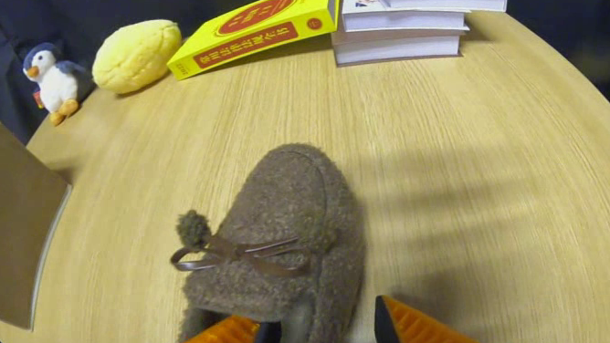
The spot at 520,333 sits 13.1 cm from the camera.
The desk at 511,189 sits 19.5 cm from the camera.
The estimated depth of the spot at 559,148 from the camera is 20.1 cm.
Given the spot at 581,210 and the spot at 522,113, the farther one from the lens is the spot at 522,113.
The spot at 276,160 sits 19.9 cm from the camera.
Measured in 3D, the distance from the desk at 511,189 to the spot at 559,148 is 8.1 cm.
